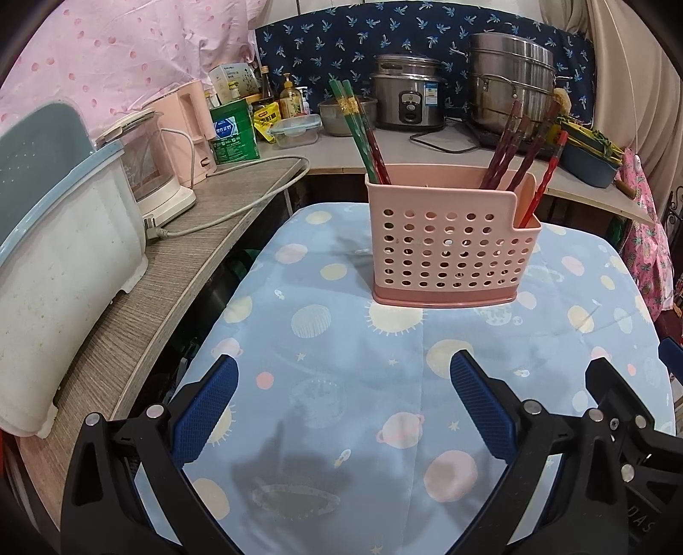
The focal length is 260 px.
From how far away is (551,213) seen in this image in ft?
1.867

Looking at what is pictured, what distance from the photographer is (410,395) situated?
0.219 meters

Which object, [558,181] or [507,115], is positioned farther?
[507,115]

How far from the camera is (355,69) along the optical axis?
814 millimetres

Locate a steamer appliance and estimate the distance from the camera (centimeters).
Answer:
[158,162], 41.0 centimeters

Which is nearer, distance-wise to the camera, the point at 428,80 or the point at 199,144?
the point at 199,144

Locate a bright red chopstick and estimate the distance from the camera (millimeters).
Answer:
[547, 179], 208 millimeters

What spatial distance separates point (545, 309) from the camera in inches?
10.09

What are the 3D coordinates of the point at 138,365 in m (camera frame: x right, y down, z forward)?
(-0.204, 0.088, 0.193)

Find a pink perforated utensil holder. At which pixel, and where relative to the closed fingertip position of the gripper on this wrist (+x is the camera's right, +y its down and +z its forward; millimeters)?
[448, 248], offset (102, -62, 105)

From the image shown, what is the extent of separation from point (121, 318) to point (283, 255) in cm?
25.3

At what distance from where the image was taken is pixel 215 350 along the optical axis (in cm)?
27.6

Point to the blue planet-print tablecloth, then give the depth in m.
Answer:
[342,342], 0.271 m

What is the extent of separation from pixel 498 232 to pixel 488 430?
19.9 centimetres

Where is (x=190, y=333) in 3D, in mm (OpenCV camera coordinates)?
(-314, 117, 470)

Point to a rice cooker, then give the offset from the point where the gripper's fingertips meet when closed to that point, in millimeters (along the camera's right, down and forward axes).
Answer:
[406, 98], offset (188, -559, 498)

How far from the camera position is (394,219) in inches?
9.02

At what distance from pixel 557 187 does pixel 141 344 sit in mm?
799

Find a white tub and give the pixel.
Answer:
[64, 273]

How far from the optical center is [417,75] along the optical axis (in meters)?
0.580

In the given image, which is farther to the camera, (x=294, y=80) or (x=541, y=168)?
(x=294, y=80)

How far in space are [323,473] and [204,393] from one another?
161 mm

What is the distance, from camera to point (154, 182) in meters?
0.408
